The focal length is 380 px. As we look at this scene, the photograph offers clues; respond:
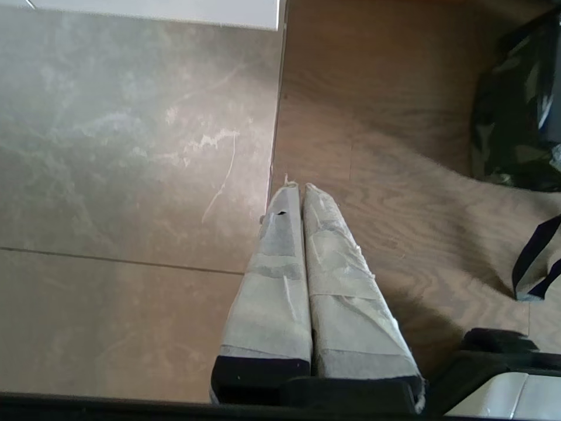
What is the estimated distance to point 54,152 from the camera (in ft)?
2.025

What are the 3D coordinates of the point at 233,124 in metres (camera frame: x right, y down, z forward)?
(-0.079, -0.145, 0.635)

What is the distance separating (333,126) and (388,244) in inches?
8.53

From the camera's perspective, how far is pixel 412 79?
65.3cm

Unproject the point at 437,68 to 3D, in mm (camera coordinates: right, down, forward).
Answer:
(270, -243, 657)

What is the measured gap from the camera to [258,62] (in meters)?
0.647

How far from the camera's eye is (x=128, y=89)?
63.5cm

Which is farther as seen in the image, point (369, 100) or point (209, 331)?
point (369, 100)

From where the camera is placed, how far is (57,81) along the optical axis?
2.077 ft

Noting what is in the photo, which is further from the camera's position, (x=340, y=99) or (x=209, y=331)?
(x=340, y=99)

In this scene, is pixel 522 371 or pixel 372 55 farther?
pixel 372 55

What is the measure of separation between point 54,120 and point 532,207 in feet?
2.684

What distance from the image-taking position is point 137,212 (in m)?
0.610

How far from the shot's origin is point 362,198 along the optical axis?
629 millimetres

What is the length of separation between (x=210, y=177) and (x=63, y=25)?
1.244 ft

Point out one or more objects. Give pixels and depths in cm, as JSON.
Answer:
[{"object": "bag", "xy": [502, 141], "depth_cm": 56.2}]

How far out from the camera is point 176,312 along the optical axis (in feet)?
1.939

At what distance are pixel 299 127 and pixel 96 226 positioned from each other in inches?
14.77
